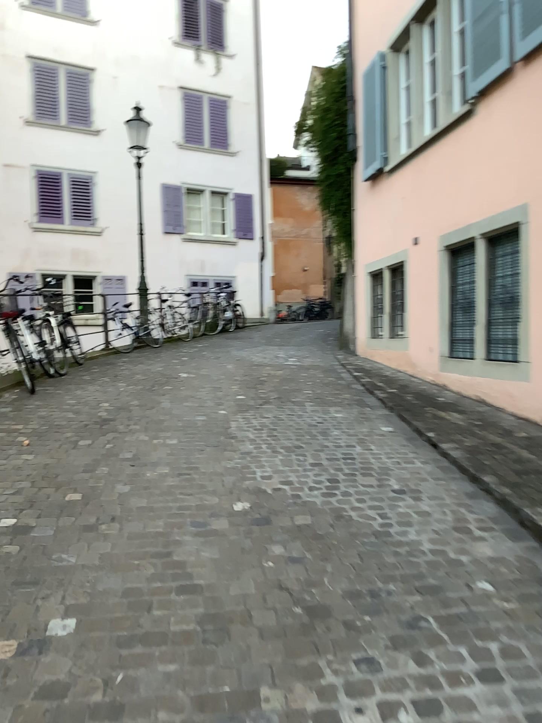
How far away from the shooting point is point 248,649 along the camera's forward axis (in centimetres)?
199

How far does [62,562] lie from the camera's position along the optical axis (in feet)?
8.30

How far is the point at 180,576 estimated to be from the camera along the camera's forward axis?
2434 millimetres

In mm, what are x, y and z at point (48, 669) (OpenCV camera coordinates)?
(-689, 980, 1867)

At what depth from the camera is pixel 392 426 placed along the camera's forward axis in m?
4.77

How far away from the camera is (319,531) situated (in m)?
2.87

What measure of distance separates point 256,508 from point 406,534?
0.77 meters

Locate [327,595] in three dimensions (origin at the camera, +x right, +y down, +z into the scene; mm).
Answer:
(222, 932, 2314)

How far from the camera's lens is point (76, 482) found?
135 inches

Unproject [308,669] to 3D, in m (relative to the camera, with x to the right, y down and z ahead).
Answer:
(0.12, 1.00, 1.90)

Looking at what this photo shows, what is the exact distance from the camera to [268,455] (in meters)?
4.00

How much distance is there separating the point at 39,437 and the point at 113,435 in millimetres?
509

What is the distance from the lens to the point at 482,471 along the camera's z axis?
141 inches

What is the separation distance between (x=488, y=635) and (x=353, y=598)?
1.61 feet

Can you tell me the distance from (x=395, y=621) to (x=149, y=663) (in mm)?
866

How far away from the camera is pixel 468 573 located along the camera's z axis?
2.49 m

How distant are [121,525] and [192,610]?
0.81 m
